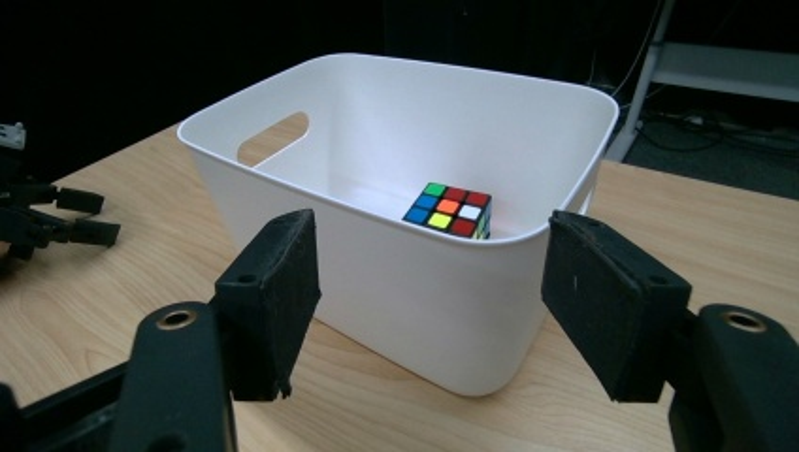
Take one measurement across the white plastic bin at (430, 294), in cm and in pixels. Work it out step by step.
Real size ≈ 22.2 cm
Edges: (323, 321), (422, 63)
Apparent size = sqrt((422 - 323)^2 + (321 - 63)^2) = 276 px
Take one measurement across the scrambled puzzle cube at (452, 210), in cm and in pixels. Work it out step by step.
Real size ≈ 6.0 cm
Edges: (415, 202), (488, 218)
Apparent size = sqrt((488 - 415)^2 + (218 - 202)^2) = 75 px
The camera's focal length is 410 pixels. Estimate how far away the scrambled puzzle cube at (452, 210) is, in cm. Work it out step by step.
Depth = focal length * real size / apparent size = 410 * 6.0 / 75 = 32.8 cm
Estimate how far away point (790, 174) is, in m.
1.496
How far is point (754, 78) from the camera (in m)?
1.479
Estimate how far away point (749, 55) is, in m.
1.456
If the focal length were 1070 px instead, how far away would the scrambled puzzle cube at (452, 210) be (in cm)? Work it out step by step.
Depth = focal length * real size / apparent size = 1070 * 6.0 / 75 = 85.6 cm
